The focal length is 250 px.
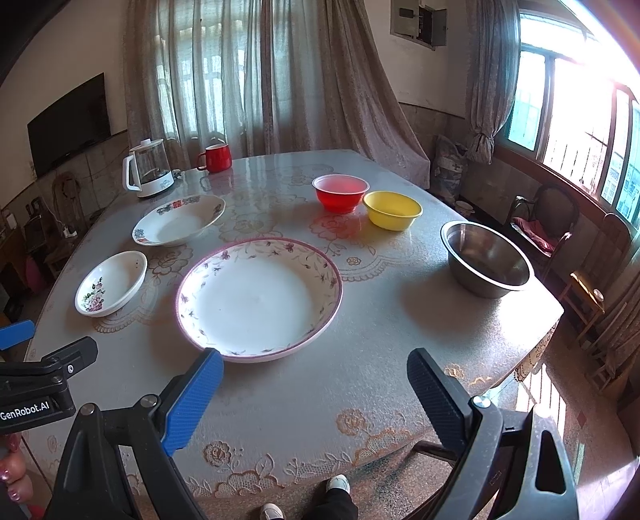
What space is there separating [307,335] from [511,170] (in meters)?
2.53

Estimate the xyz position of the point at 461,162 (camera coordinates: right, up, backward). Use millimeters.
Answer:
(1562, 1242, -2057)

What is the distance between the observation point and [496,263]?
0.34 m

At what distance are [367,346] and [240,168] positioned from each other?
723mm

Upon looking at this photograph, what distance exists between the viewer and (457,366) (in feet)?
0.77

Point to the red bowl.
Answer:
(340, 193)

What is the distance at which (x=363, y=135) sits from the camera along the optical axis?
5.299ft

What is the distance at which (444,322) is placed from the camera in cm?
28.2

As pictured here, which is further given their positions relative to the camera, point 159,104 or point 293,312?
point 159,104

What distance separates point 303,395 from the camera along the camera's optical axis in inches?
8.56

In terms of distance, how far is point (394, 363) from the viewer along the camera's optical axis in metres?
0.24

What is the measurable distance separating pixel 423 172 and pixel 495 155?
2.842 ft

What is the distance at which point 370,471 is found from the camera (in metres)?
0.73

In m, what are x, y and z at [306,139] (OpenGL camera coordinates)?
(-0.062, 1.100, -1.703)

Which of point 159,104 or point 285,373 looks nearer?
point 285,373

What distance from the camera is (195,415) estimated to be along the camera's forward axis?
0.08 metres

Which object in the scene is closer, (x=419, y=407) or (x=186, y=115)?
(x=419, y=407)

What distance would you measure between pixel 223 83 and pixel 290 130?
0.68m
